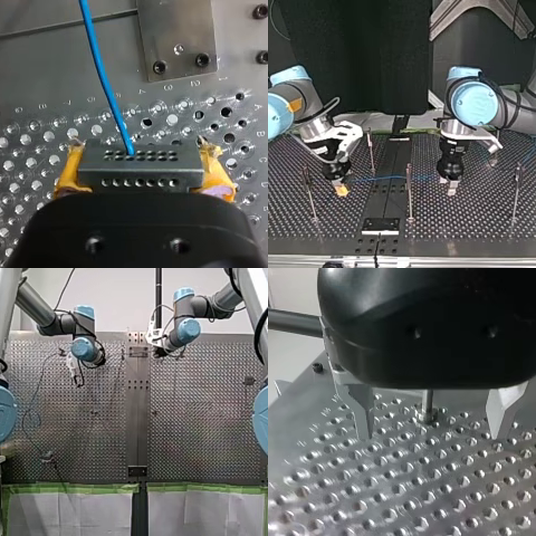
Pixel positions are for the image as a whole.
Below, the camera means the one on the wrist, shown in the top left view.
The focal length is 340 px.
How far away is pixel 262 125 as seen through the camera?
0.863ft

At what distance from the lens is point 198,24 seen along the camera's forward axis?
0.25 metres

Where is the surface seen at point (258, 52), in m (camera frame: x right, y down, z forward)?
(0.092, -0.060, 0.248)

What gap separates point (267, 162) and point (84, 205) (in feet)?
0.73

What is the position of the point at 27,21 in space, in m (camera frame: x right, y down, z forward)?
(-0.081, -0.085, 0.260)

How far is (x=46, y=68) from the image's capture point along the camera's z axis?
0.27m

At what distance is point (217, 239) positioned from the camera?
0.07 metres

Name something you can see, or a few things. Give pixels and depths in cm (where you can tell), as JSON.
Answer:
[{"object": "blue cable", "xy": [101, 67]}, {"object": "connector", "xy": [139, 178], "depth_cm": 11.1}, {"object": "small bolted plate", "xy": [178, 36], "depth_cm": 24.7}]

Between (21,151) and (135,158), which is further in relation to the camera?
(21,151)

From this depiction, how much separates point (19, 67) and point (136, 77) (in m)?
0.09

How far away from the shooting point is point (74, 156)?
4.82 inches

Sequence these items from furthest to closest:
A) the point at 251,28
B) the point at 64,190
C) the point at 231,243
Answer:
1. the point at 251,28
2. the point at 64,190
3. the point at 231,243

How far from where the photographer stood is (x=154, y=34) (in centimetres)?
24.9

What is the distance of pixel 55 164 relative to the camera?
0.917 ft

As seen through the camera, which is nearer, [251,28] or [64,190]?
[64,190]

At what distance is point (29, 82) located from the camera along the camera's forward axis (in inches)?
10.57

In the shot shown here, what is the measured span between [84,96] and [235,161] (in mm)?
133

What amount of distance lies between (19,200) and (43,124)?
7.1 centimetres
